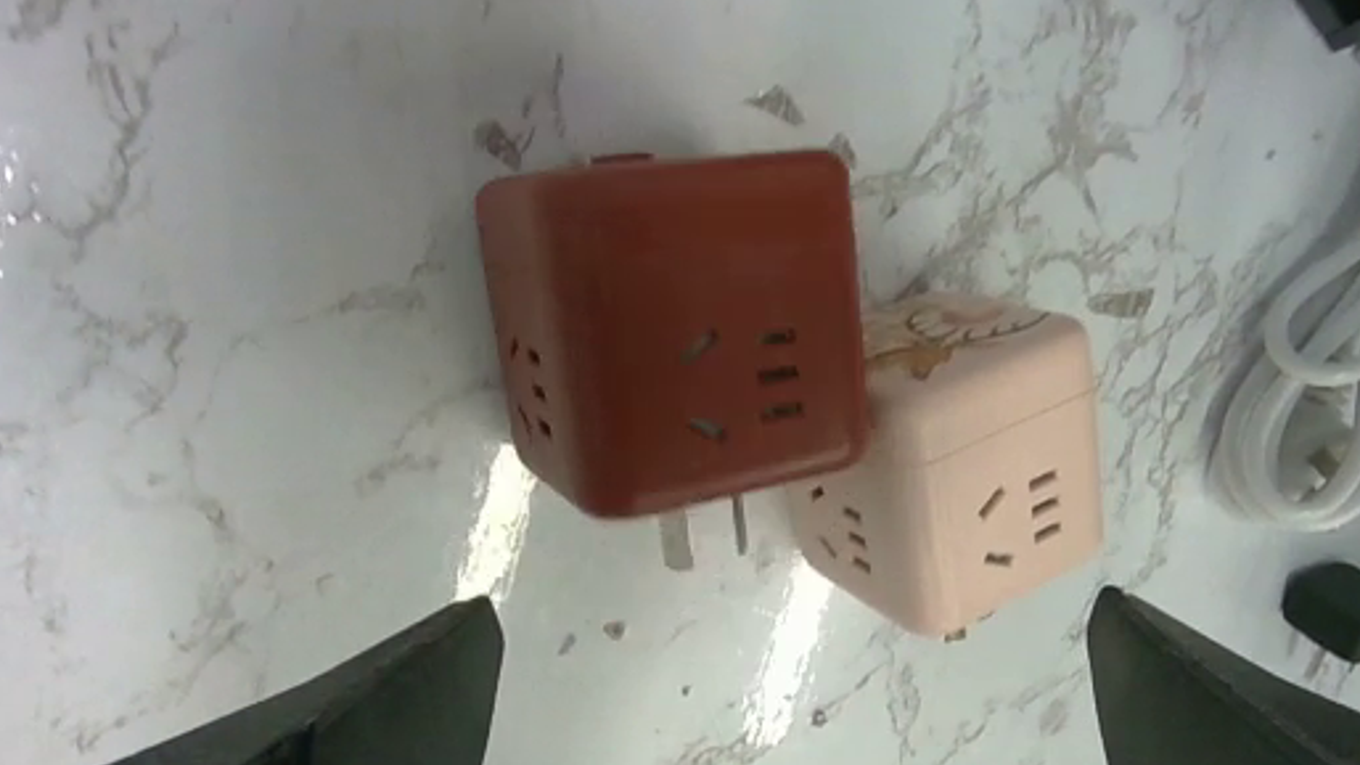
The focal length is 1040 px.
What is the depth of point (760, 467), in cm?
18.2
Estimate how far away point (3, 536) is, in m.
0.18
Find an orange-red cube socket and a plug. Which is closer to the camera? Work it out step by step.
Orange-red cube socket: pixel (676, 321), depth ≈ 16.7 cm
Plug: pixel (1353, 612), depth ≈ 37.1 cm
Comparison: 16.7 < 37.1
Closer to the camera: orange-red cube socket
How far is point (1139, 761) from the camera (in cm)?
12.7
